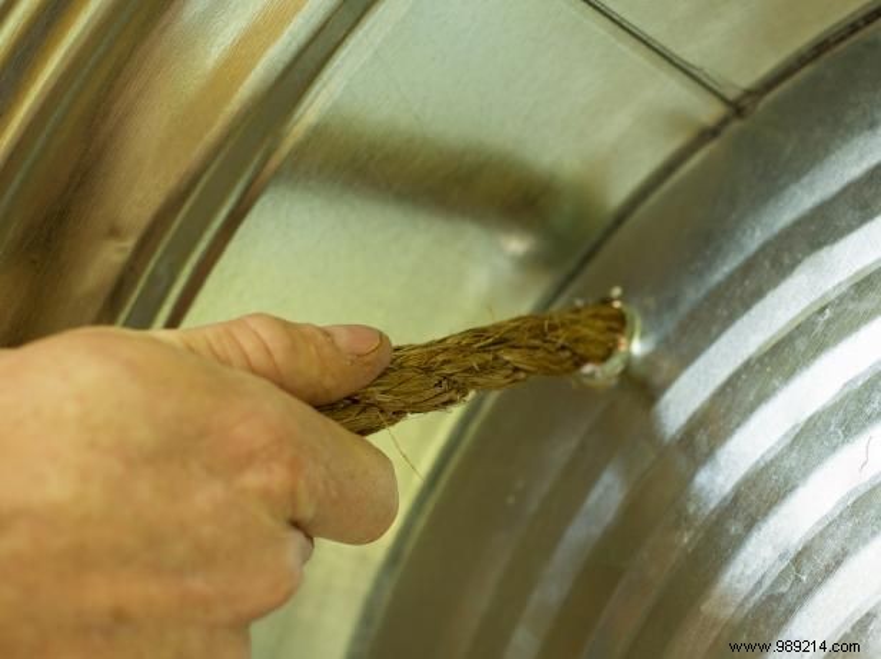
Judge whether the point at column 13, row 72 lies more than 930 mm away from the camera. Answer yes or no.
no
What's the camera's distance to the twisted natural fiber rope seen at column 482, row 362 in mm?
435
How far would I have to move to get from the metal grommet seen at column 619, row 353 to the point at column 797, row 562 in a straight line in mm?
88
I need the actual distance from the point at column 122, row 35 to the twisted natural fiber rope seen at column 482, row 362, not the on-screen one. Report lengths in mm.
117
